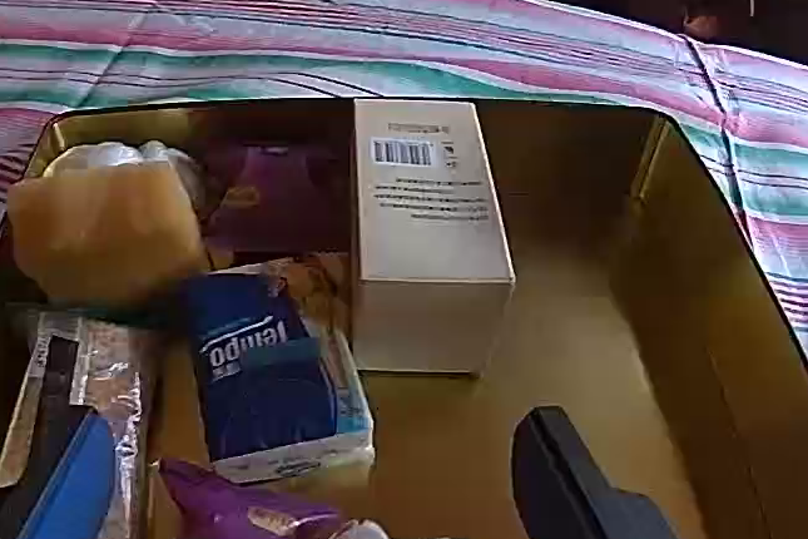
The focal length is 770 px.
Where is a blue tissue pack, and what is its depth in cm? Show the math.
Location: (273, 376)
Edges: (198, 385), (348, 355)
Size in the image = sqrt((348 - 198)^2 + (385 - 355)^2) = 153 px
Real size: about 5.0 cm
Depth = focal length * real size / size in the image = 770 * 5.0 / 153 = 25.2 cm
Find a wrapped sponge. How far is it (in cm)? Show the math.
Location: (104, 219)
Edges: (11, 239), (200, 223)
Size in the image = sqrt((200 - 11)^2 + (239 - 223)^2) = 190 px
Real size: about 6.8 cm
Depth = focal length * real size / size in the image = 770 * 6.8 / 190 = 27.6 cm
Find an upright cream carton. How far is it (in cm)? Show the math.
Location: (430, 232)
Edges: (353, 237), (506, 239)
Size in the image = sqrt((506 - 353)^2 + (239 - 237)^2) = 153 px
Real size: about 5.2 cm
Depth = focal length * real size / size in the image = 770 * 5.2 / 153 = 26.2 cm
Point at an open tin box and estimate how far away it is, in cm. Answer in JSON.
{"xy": [680, 238], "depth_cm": 30.7}
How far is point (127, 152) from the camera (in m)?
0.301
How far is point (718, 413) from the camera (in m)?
0.263
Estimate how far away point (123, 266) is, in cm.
26.4
